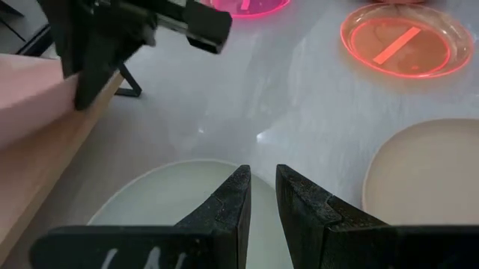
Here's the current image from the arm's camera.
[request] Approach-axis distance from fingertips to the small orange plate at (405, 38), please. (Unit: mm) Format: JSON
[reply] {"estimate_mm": 272}
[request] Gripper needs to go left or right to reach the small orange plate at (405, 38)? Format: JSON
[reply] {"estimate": "right"}
